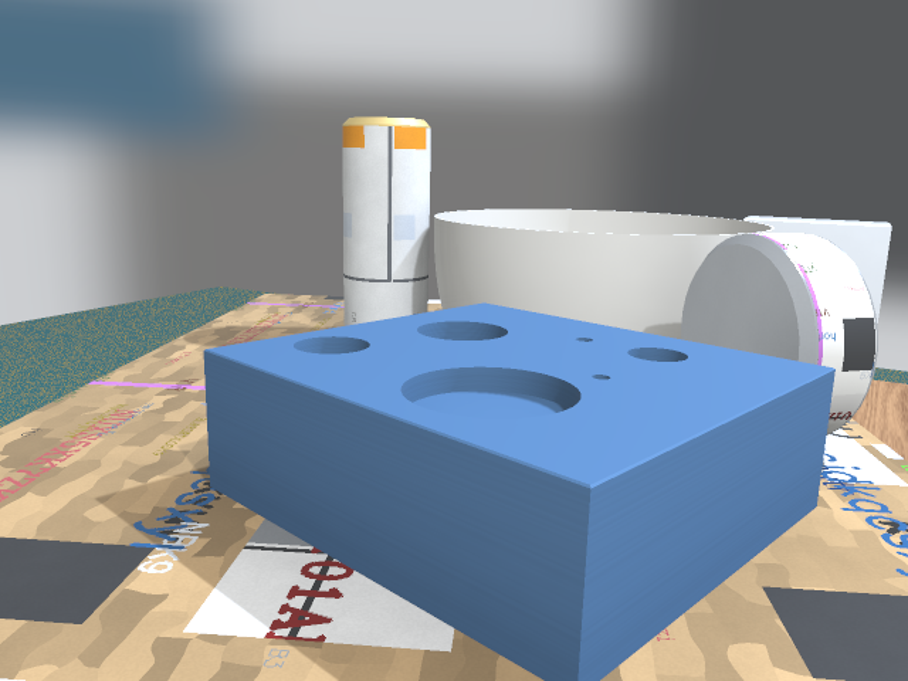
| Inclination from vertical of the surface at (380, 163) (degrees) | 0 |
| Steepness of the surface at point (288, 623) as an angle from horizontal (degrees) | 0 |
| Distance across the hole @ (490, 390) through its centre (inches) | 2.0 |
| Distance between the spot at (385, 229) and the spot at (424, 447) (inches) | 11.4 |
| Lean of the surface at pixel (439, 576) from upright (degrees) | 0 |
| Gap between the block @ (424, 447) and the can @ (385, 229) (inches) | 4.9 |
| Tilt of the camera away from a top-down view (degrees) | 77 |
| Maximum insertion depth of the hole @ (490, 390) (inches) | 0.3 |
